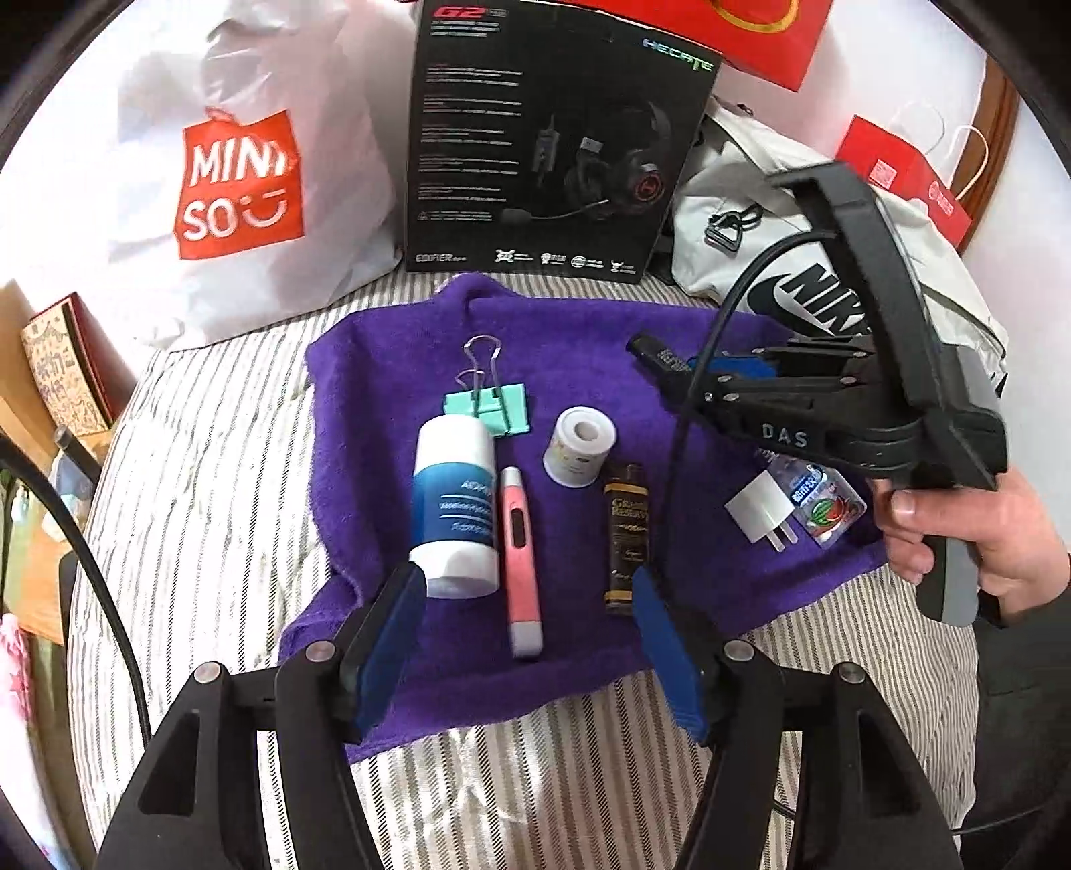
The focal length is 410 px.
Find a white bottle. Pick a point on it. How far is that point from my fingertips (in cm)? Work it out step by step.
Where the fingertips would meet: pixel (528, 571), depth: about 13.1 cm
White bottle: pixel (455, 551), depth: about 14.8 cm
Forward = object depth - fingertip depth = 14.8 - 13.1 = 1.7 cm
Right of the fingertips: about -2.7 cm
Down from the fingertips: about -0.3 cm
Distance = sqrt(forward^2 + right^2 + down^2) = sqrt(1.7^2 + (-2.7)^2 + (-0.3)^2) = 3.2 cm
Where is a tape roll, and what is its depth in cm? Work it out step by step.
Position in the image: (582, 439)
Edges: (558, 483), (597, 410)
Size in pixels = sqrt((597 - 558)^2 + (483 - 410)^2) = 83 px
Real size: about 4.2 cm
Depth = focal length * real size / size in pixels = 410 * 4.2 / 83 = 20.7 cm
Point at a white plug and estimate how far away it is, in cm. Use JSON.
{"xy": [760, 508], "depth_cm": 19.2}
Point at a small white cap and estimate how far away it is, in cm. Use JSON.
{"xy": [526, 636], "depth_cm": 15.2}
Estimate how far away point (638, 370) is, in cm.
26.6
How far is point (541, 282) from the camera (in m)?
0.321
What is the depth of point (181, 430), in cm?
19.5
